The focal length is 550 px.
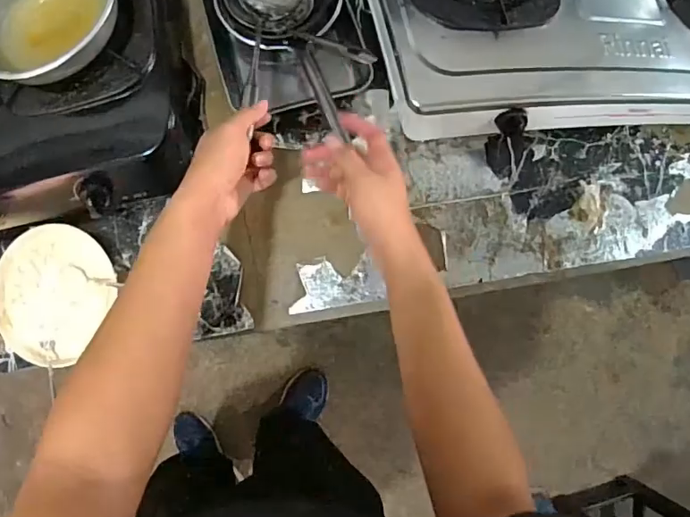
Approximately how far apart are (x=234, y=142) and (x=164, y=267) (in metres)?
0.151

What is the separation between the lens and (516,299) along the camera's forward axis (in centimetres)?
158.8

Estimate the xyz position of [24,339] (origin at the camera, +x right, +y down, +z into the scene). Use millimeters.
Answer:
(-441, 106, 659)

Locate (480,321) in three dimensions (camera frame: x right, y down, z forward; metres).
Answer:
(0.398, 0.175, 1.559)

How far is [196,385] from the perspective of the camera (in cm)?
146.7

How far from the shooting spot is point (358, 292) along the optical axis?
2.328 feet

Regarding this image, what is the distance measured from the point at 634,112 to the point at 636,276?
3.673 feet

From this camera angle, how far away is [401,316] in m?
0.500

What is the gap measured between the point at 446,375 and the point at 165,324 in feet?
0.786

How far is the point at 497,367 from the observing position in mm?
1547

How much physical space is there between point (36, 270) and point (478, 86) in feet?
2.057

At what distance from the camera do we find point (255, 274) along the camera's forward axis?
2.318 feet

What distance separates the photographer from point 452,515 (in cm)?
43.6

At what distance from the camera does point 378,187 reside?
514 millimetres

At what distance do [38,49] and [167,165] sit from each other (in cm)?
23.8

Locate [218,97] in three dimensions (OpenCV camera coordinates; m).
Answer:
(-0.165, -0.223, 0.711)

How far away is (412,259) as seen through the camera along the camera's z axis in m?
0.500

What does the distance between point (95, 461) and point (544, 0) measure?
71.6cm
